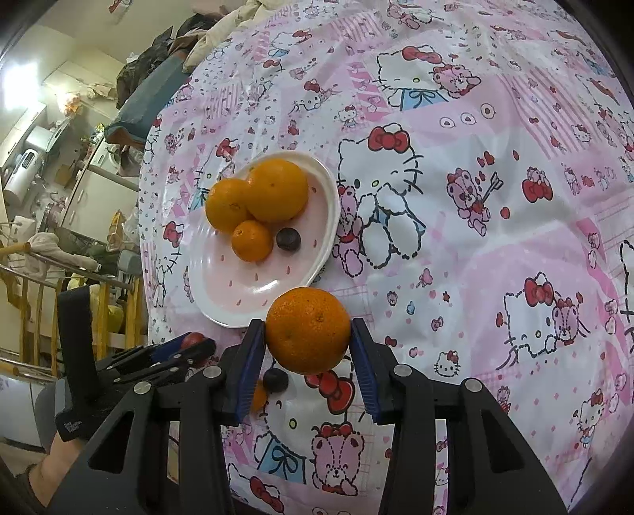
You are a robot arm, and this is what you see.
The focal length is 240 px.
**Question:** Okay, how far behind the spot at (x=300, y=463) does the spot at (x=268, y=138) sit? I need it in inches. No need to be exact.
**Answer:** 6

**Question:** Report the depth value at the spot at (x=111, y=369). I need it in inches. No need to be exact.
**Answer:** 6

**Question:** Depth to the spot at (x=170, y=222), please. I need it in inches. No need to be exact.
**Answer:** 13

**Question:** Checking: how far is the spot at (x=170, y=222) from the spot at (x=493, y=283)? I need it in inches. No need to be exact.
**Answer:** 16

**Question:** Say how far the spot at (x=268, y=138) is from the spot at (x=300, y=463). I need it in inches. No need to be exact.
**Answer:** 14

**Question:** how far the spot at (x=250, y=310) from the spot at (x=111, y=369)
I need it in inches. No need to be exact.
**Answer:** 6

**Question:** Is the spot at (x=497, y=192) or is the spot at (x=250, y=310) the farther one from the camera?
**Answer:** spot at (x=250, y=310)

